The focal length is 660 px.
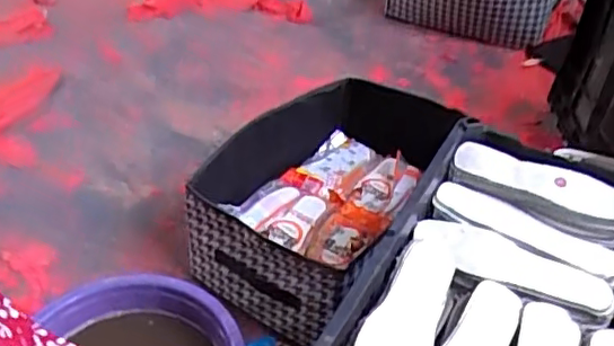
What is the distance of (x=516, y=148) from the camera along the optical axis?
0.918 meters

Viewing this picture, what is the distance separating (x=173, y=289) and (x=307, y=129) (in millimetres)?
421

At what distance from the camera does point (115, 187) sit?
1.271 m

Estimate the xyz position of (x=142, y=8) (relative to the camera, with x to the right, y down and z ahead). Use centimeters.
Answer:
(-50.6, -50.8, 203.7)

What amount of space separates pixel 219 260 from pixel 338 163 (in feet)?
1.094

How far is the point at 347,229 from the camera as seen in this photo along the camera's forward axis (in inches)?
41.05

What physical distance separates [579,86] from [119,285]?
87.5 cm

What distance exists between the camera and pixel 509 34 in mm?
1630

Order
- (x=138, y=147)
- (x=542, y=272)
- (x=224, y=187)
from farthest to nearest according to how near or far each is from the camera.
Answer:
(x=138, y=147) → (x=224, y=187) → (x=542, y=272)

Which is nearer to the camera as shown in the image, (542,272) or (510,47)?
(542,272)

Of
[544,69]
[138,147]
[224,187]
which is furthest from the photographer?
[544,69]

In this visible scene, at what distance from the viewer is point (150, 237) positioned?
45.92 inches

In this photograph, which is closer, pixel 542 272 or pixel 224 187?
pixel 542 272

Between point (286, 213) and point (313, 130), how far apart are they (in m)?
0.193

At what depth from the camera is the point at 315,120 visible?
46.63 inches

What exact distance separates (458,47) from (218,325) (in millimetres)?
1103

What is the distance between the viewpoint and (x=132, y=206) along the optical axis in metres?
1.205

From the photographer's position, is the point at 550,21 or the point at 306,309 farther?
the point at 550,21

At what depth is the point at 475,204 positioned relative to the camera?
865mm

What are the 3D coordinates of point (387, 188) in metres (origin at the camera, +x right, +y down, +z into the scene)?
(0.140, 0.027, 1.147)

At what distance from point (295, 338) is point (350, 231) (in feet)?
0.630

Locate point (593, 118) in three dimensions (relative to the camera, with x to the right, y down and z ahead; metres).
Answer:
(0.512, -0.097, 1.189)

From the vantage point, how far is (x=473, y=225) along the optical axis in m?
0.831
